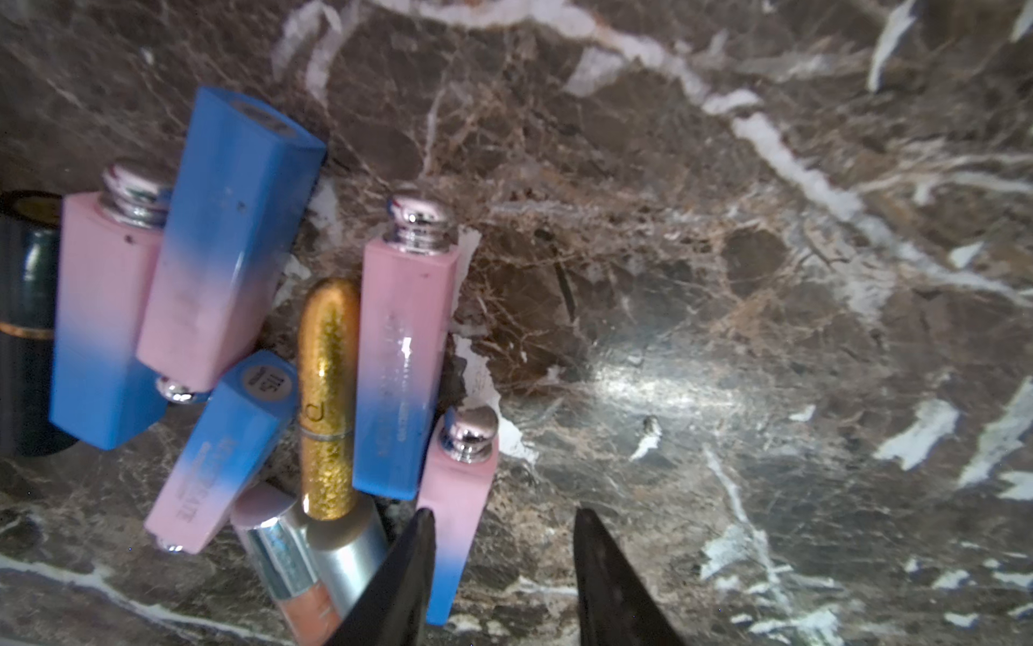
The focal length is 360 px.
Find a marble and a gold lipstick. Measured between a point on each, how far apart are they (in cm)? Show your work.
Marble: at (729, 328), depth ≈ 10.2 cm
Gold lipstick: at (328, 332), depth ≈ 9.2 cm
Difference across the image ≈ 10.8 cm
Depth difference = 10.2 − 9.2 = 1.0 cm
Distance = √(difference across the image² + depth difference²) = √(10.8² + 1.0²) = 10.8 cm
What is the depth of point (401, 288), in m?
0.083
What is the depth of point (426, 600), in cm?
8.4
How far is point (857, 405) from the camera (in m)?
0.108
